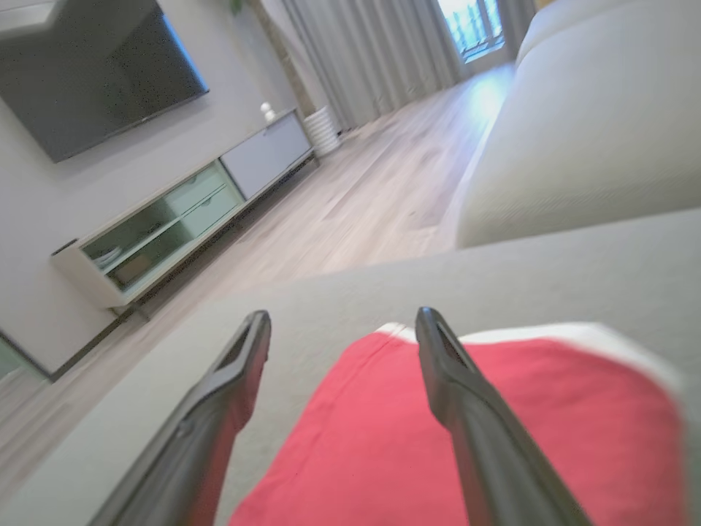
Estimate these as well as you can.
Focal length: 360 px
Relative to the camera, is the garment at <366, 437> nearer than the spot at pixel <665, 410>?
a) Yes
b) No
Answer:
b
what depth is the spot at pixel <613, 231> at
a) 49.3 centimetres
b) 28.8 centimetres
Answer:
b
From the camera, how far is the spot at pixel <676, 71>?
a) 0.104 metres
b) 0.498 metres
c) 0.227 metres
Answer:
b
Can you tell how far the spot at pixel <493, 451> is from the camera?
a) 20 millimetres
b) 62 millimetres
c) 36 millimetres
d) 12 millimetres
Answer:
b
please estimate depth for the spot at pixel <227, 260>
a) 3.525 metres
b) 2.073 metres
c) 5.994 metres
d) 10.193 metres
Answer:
b
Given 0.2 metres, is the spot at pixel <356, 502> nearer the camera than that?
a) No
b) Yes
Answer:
b
